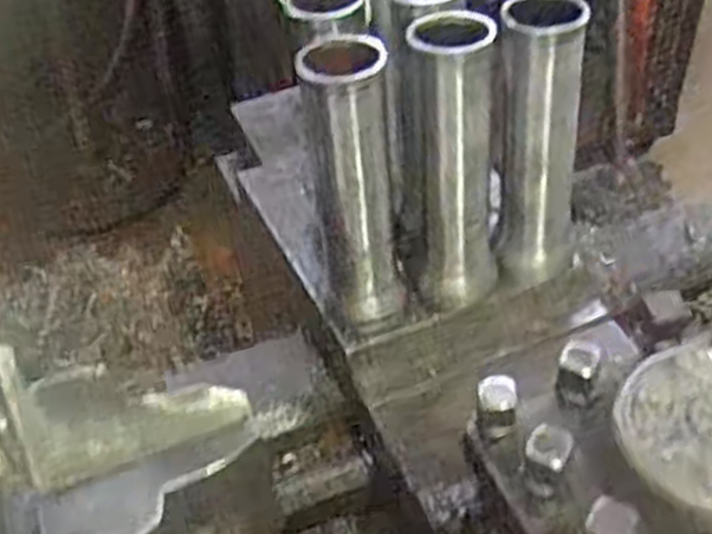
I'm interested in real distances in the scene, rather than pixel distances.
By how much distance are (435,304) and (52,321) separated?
2.702 feet

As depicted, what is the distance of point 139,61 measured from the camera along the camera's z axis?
2224 mm

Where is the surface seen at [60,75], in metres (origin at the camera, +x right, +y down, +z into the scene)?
(-0.684, -0.443, 2.262)

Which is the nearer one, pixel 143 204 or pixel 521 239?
pixel 521 239

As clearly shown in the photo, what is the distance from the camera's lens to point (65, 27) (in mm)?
2230

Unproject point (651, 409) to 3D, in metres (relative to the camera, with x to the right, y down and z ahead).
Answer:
(0.119, 0.058, 0.394)

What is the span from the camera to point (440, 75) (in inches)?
22.33

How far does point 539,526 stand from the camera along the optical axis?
0.413 meters

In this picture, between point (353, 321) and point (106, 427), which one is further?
point (353, 321)

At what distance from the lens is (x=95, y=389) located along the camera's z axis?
18.15 inches

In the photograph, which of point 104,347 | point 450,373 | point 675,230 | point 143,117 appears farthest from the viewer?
point 143,117

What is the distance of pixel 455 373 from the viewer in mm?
659

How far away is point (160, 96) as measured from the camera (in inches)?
88.06

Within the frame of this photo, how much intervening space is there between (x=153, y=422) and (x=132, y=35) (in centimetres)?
188.7

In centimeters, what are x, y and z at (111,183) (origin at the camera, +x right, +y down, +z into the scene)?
(-57.3, -19.5, 229.4)

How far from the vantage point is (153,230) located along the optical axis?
88.14 inches

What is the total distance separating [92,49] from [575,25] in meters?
1.859

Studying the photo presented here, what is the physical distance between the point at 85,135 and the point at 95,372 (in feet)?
6.324

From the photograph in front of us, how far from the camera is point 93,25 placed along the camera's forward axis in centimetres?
222.0

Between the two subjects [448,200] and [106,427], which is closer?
[106,427]

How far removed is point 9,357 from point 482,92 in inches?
12.03

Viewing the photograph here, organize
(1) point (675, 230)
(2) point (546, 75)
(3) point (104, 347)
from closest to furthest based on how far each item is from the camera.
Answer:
(2) point (546, 75), (1) point (675, 230), (3) point (104, 347)

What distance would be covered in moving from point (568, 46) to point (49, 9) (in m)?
1.884
